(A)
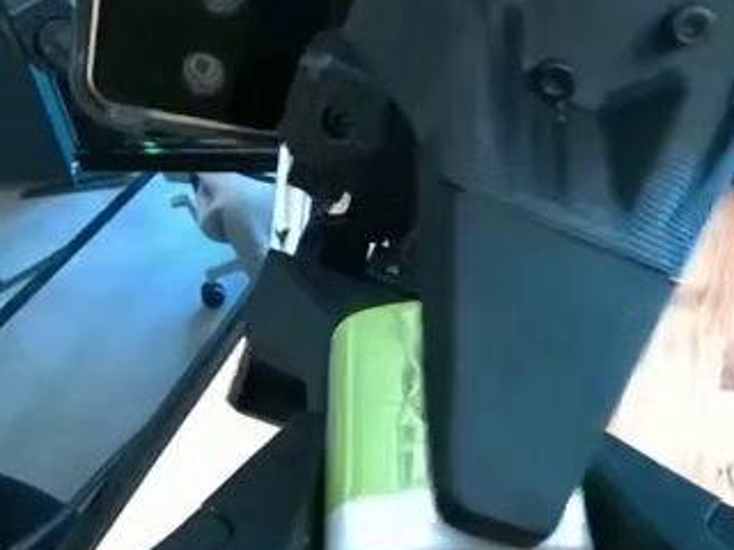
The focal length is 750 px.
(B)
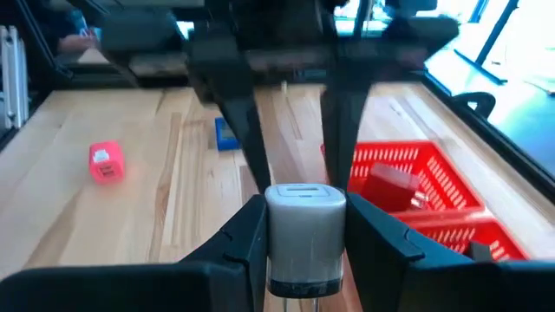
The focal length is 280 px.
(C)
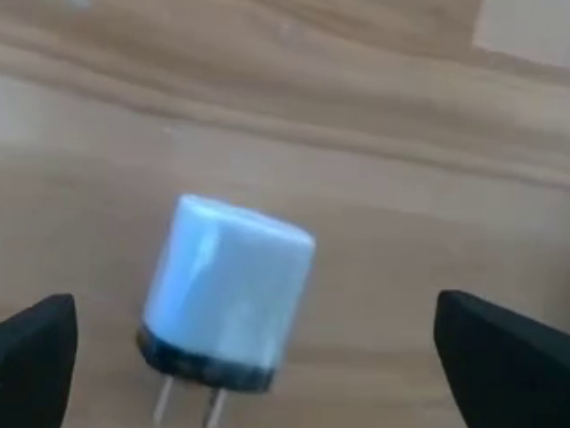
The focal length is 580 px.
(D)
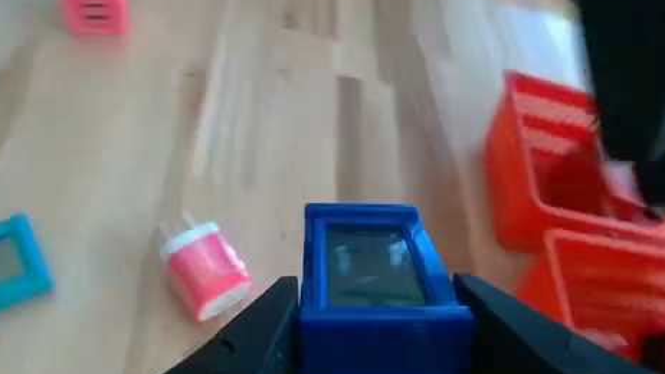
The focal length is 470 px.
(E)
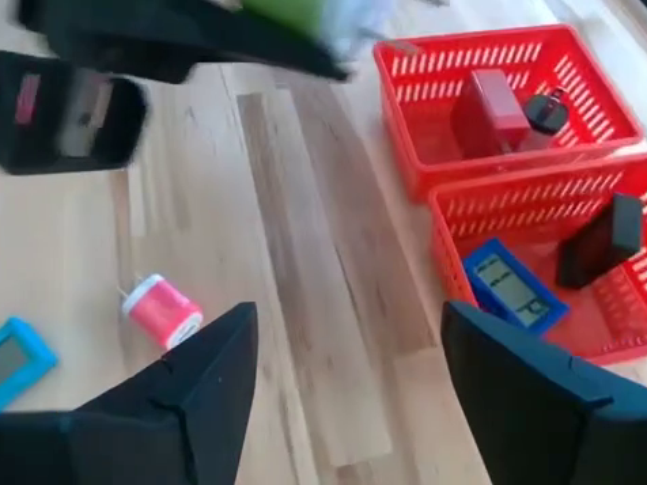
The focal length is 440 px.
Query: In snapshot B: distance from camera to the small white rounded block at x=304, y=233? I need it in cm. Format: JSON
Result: {"answer_cm": 9.6}
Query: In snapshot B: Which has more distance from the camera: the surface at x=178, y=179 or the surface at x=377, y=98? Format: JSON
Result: {"answer": "surface at x=377, y=98"}
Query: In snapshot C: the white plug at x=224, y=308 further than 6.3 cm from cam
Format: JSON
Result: {"answer": true}
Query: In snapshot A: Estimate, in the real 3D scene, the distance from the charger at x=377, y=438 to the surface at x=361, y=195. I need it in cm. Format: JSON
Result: {"answer_cm": 7.7}
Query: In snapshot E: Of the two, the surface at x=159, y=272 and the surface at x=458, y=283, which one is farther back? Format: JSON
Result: {"answer": "surface at x=159, y=272"}
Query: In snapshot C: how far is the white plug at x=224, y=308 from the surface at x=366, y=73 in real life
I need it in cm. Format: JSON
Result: {"answer_cm": 7.2}
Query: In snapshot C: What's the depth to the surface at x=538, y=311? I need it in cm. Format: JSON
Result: {"answer_cm": 17.7}
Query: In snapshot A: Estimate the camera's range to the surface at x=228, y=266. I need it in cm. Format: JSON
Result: {"answer_cm": 198.1}
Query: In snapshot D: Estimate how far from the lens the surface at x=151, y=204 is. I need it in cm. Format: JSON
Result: {"answer_cm": 25.0}
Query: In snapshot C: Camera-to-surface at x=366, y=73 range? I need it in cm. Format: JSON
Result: {"answer_cm": 15.0}
